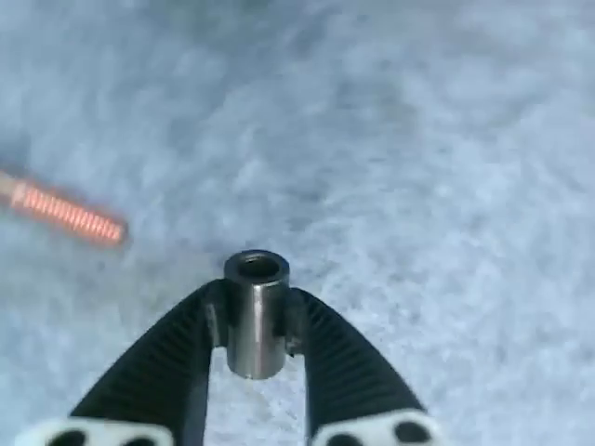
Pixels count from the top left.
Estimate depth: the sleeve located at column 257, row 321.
about 11.5 cm
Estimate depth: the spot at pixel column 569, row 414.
about 15.9 cm
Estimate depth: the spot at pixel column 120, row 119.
about 11.7 cm
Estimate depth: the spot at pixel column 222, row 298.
about 11.7 cm
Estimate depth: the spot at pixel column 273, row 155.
about 12.0 cm
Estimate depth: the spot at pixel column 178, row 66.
about 11.0 cm
